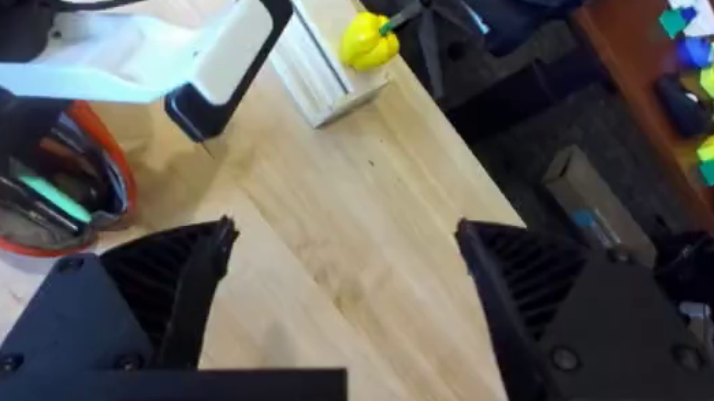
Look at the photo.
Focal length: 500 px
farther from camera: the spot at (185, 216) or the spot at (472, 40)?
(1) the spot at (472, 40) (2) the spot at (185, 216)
(1)
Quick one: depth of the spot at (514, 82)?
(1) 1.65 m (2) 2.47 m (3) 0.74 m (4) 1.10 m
(1)
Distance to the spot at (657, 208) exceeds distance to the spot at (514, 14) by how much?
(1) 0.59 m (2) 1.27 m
(2)
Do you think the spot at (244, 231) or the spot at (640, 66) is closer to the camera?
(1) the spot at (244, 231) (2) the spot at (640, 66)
(1)
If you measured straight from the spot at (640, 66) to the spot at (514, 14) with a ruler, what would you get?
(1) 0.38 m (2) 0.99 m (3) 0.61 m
(1)
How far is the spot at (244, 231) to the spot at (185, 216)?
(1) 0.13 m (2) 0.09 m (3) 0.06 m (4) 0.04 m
(3)
